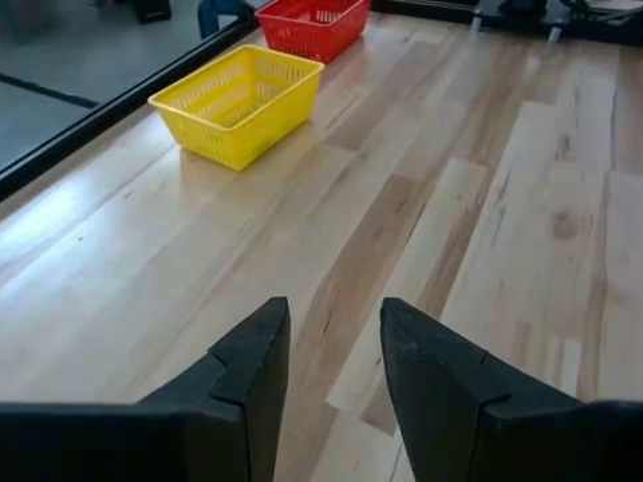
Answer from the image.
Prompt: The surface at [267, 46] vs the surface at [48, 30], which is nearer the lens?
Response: the surface at [267, 46]

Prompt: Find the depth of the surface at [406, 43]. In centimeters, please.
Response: 62.6 cm

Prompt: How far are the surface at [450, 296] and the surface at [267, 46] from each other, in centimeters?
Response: 48.3 cm

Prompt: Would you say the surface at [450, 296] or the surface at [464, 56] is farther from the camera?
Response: the surface at [464, 56]

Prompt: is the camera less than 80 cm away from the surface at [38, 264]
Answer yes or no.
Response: yes

